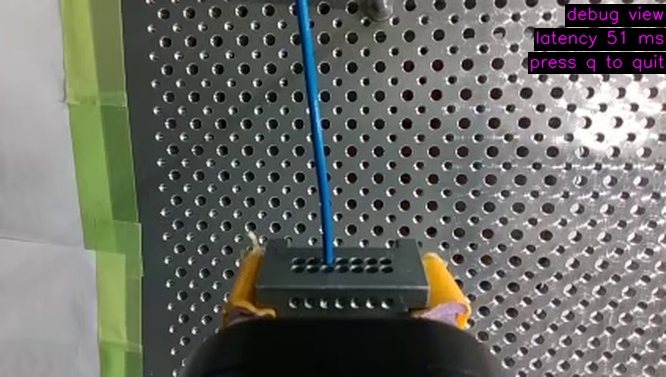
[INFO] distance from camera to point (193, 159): 369 millimeters
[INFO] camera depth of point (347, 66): 342 millimeters
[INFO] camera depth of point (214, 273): 385 millimeters
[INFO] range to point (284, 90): 349 millimeters
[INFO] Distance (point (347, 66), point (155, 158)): 167 millimeters
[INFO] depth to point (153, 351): 406 millimeters
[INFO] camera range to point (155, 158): 373 millimeters
